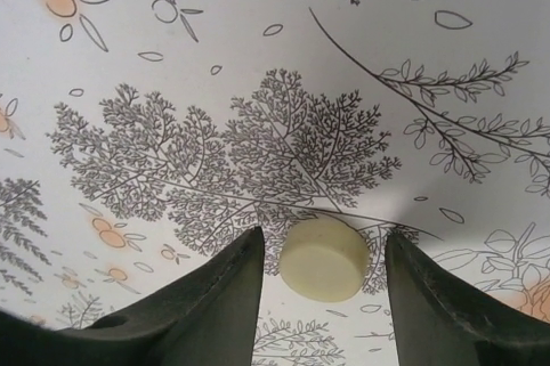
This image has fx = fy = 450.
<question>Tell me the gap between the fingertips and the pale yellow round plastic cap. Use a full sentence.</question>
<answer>Right now, the pale yellow round plastic cap is 10 mm from the gripper tips.</answer>
